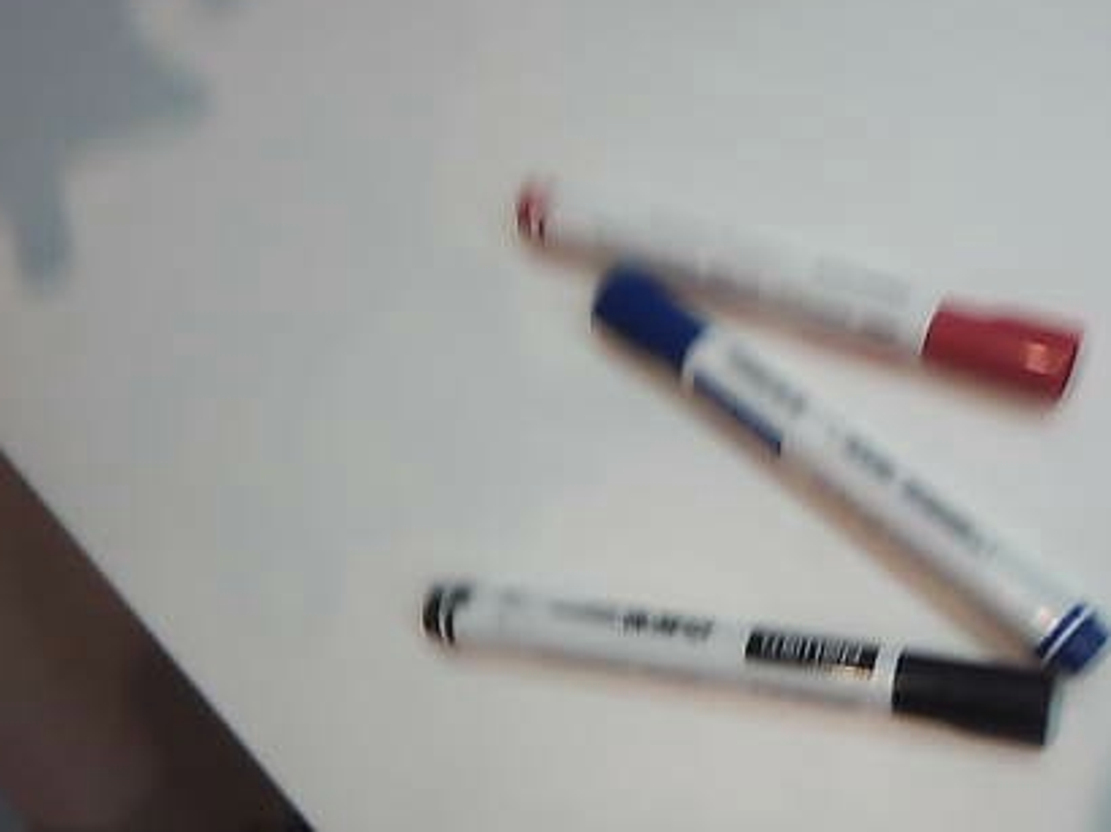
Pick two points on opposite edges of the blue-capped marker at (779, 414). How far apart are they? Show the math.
Actual size ≈ 14.3 cm
Edges: (606, 281), (1094, 655)
Apparent size = √((1094 − 606)² + (655 − 281)²) = 615 px
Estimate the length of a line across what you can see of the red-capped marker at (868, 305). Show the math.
Actual size ≈ 14.5 cm
Edges: (515, 203), (1075, 365)
Apparent size = √((1075 − 515)² + (365 − 203)²) = 583 px
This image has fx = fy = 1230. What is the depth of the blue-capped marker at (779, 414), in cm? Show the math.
Distance = focal length × actual size ÷ apparent size = 1230 × 14.3 ÷ 615 = 28.6 cm
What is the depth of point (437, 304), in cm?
33.0
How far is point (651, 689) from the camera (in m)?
0.286
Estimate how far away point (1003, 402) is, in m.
0.280
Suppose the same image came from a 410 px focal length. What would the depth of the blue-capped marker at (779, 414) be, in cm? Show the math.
Distance = focal length × actual size ÷ apparent size = 410 × 14.3 ÷ 615 = 9.5 cm
